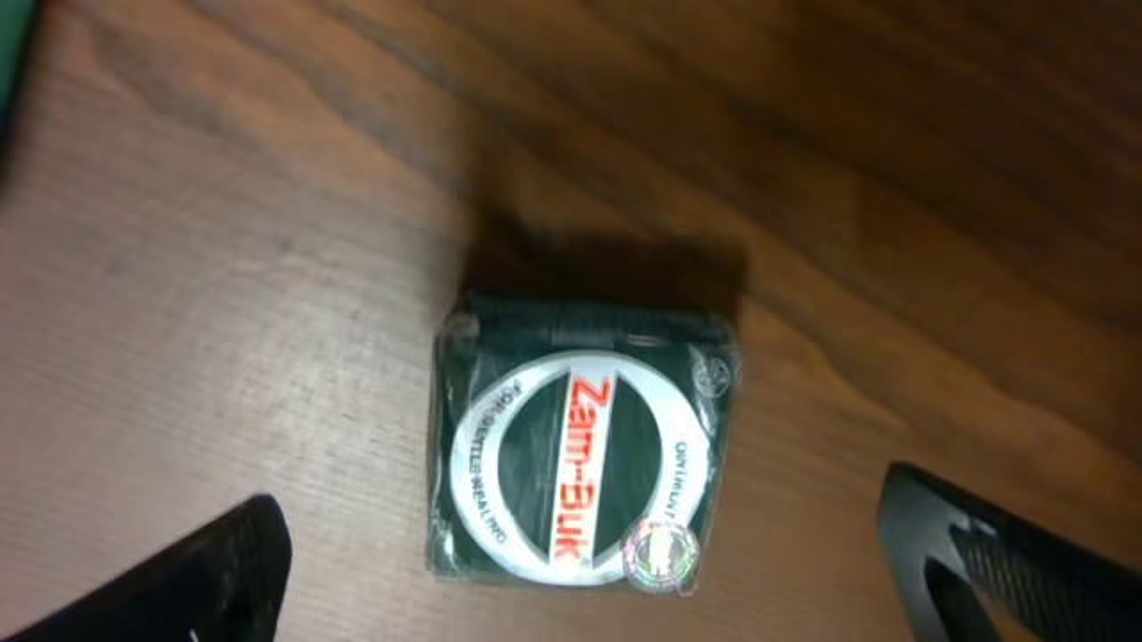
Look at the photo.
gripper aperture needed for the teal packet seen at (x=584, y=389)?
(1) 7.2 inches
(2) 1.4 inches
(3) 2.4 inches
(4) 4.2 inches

3

